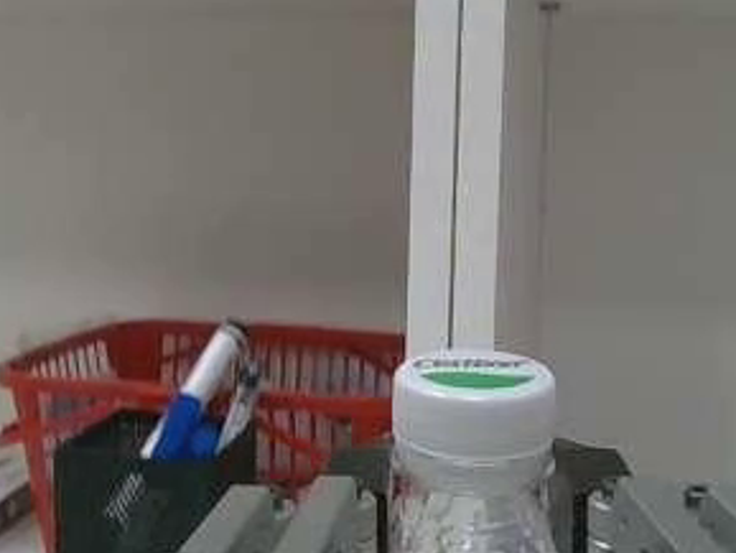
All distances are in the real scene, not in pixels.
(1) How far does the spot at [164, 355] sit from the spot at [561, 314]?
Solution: 27.5 cm
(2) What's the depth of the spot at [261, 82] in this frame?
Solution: 67.8 cm
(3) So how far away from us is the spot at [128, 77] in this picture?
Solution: 70.0 cm
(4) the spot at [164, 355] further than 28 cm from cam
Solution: yes
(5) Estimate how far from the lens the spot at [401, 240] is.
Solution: 66.9 cm
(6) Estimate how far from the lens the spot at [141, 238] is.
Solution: 71.4 cm
